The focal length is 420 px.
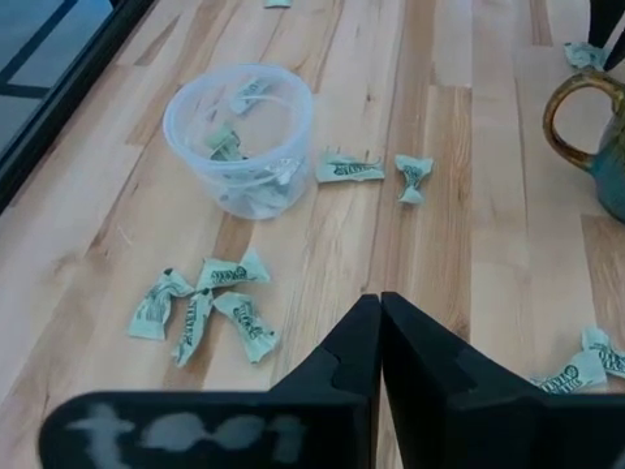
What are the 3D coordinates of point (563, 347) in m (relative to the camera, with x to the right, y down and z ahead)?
(0.171, 0.077, 0.272)

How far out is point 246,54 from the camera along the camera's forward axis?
47.8cm

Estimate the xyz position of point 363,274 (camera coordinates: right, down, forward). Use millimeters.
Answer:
(39, 30, 317)

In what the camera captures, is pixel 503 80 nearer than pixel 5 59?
Yes

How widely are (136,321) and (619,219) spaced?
378mm

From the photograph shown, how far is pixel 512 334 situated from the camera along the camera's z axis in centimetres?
28.0

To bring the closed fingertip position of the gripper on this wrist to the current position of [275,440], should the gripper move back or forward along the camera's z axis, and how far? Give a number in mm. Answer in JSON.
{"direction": "back", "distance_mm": 73}

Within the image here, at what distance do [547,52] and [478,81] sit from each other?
0.309 ft

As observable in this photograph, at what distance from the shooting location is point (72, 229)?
36.7 centimetres

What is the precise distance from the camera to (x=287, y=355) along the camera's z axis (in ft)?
0.95

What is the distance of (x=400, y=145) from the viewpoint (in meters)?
0.38

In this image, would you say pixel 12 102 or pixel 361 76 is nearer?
pixel 361 76

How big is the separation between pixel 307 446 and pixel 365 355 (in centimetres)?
3.6

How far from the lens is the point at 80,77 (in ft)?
1.50

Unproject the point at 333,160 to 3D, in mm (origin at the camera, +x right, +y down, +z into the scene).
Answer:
(20, -65, 372)

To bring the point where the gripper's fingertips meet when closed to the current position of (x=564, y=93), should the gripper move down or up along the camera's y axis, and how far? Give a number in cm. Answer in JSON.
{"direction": "up", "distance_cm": 12.0}

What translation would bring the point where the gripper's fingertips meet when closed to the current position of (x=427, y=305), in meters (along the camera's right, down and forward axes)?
(0.065, 0.031, 0.190)

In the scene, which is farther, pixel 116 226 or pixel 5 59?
pixel 5 59

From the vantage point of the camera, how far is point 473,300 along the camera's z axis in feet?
0.97

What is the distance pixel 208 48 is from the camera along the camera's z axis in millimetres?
490

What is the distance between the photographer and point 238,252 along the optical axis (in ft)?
1.11

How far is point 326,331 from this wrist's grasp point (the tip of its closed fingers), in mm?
194

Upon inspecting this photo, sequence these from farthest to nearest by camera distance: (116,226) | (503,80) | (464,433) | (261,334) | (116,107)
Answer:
(116,107), (503,80), (116,226), (261,334), (464,433)

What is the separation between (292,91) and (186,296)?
0.564ft

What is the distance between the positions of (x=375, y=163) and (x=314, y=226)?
83 mm

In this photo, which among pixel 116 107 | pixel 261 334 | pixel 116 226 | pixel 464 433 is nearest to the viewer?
pixel 464 433

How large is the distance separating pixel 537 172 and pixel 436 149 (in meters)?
0.09
